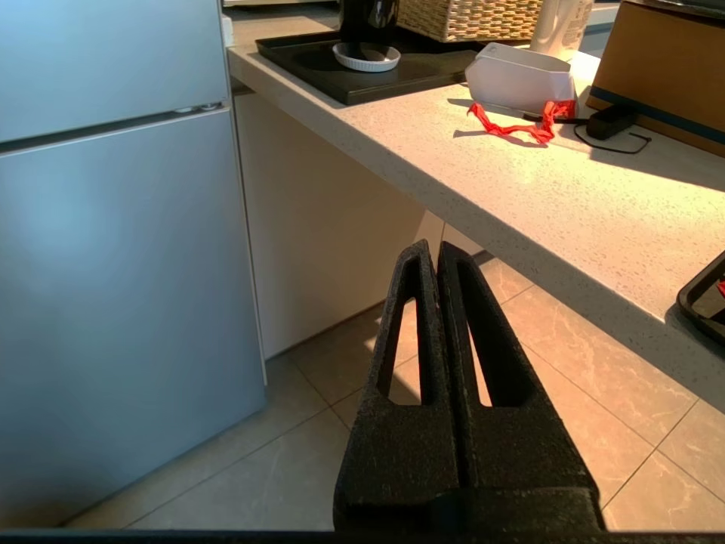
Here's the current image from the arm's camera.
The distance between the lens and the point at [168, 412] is 99.9 centimetres.
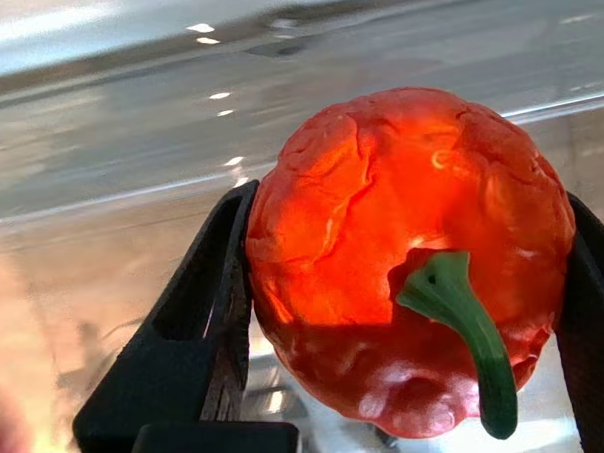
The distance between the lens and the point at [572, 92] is 21.2 centimetres.
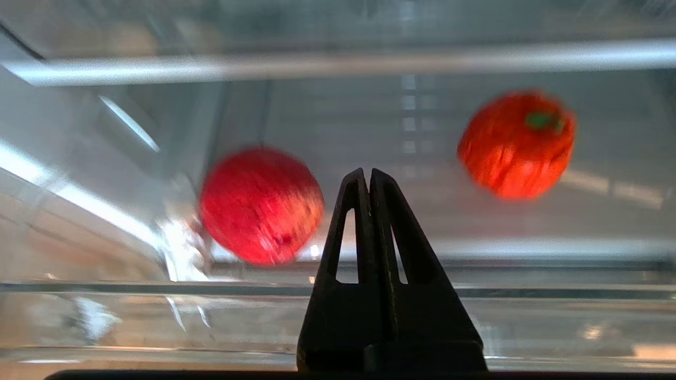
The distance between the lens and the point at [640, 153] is 27.5 centimetres.
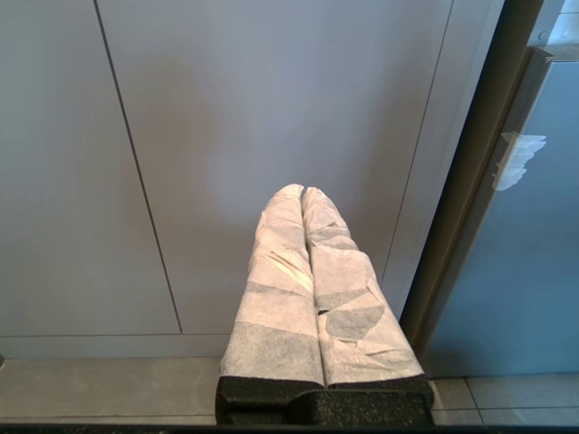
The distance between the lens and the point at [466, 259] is 68.9 centimetres.
